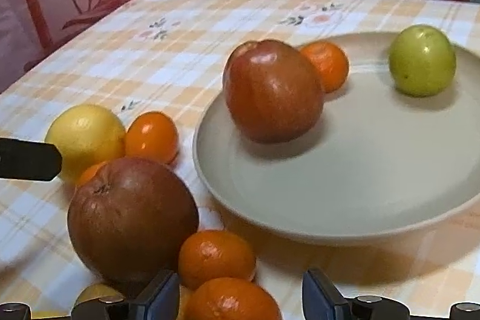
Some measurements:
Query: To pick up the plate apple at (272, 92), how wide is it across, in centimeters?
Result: 6.0 centimeters
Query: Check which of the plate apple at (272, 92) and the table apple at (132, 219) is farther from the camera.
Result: the plate apple
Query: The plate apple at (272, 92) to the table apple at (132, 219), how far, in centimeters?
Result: 10.9 centimeters
